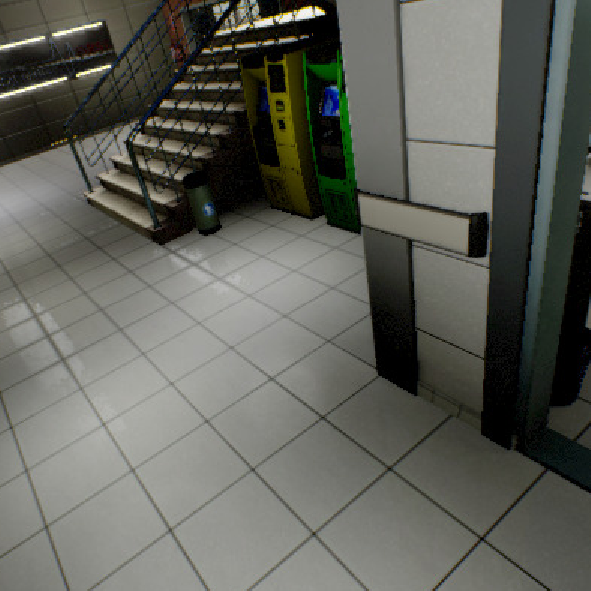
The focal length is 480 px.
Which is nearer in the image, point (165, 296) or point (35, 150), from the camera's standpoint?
point (165, 296)

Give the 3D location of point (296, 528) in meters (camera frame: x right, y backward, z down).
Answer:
(0.00, -2.19, 1.08)

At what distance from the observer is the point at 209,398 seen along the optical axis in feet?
9.99

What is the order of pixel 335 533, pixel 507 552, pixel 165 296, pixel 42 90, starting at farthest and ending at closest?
pixel 42 90
pixel 165 296
pixel 335 533
pixel 507 552

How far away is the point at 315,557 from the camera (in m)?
2.06

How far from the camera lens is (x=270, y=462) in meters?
2.53

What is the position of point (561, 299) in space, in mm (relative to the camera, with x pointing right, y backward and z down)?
(1066, -2014, 20)

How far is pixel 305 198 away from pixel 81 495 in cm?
353

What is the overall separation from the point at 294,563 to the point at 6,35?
1299 cm

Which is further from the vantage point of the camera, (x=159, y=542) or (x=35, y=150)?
(x=35, y=150)

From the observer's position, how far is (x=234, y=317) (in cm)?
381

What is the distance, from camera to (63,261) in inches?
215

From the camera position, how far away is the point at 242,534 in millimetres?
2203

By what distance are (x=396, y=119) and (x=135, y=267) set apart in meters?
3.65

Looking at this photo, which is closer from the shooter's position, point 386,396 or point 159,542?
point 159,542

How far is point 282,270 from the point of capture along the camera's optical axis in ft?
14.2

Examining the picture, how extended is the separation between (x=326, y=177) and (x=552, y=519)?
11.1ft

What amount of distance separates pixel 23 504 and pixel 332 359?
201 cm

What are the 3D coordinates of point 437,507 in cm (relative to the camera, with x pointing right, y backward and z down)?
(63, -218, 96)

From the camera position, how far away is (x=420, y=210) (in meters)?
2.09

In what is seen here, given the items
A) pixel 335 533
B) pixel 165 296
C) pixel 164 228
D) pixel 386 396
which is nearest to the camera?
pixel 335 533

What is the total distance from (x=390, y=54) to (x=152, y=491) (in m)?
2.34

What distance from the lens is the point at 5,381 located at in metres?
3.59
